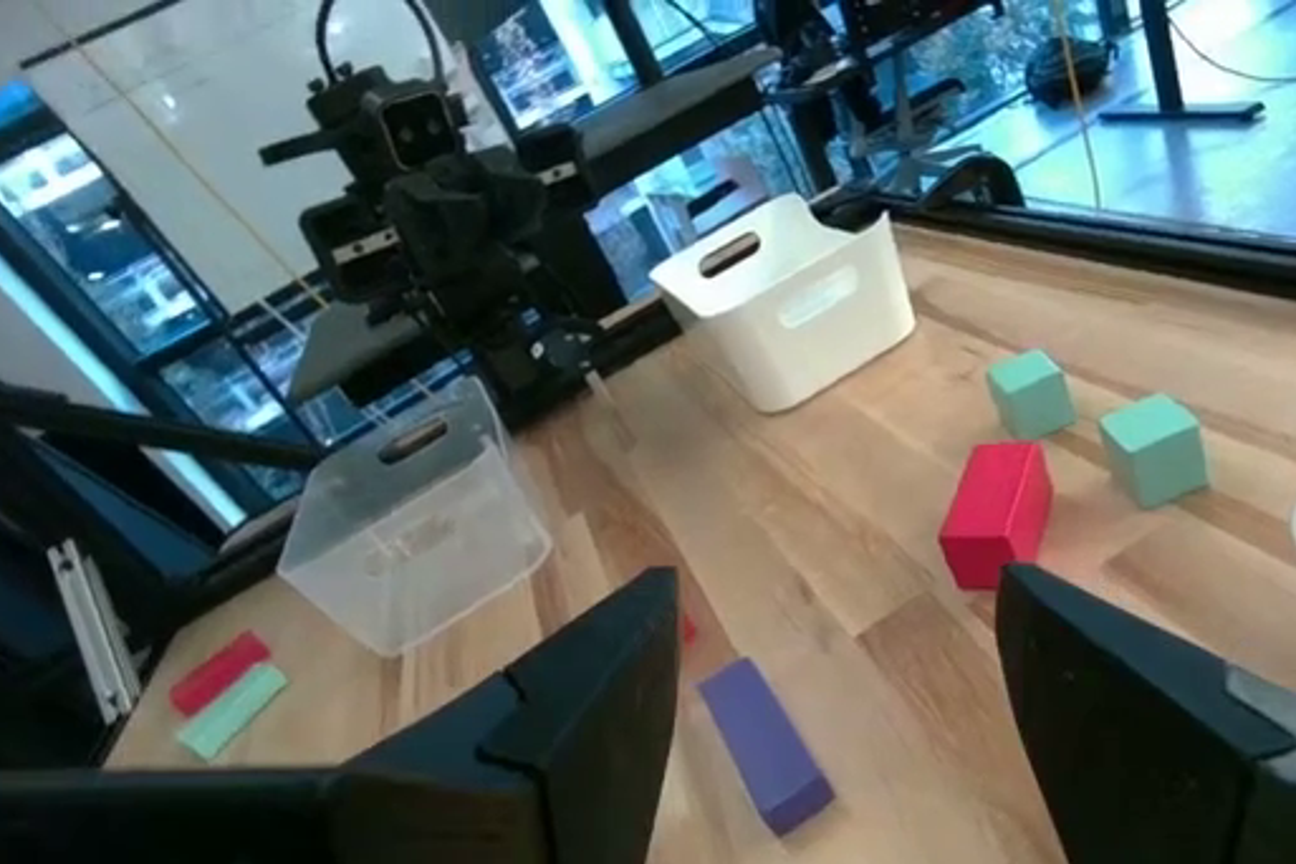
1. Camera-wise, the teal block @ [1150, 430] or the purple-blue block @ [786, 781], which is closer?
the purple-blue block
